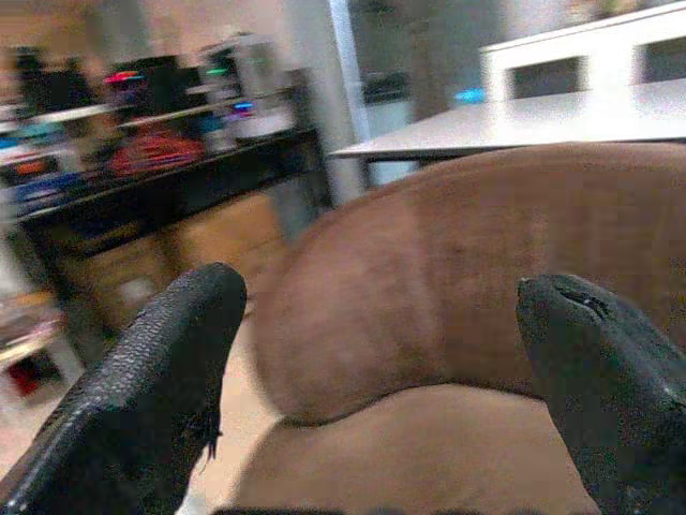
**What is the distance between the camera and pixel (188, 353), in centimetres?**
It's 7.1 centimetres away.

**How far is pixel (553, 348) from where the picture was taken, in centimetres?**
The camera is 8.3 centimetres from pixel (553, 348).

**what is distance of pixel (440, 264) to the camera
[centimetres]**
Approximately 70.9 centimetres.

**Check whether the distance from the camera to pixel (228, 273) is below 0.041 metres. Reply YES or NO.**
NO

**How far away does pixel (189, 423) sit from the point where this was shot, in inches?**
2.8 inches or so.

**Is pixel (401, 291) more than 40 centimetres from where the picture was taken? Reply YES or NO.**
YES

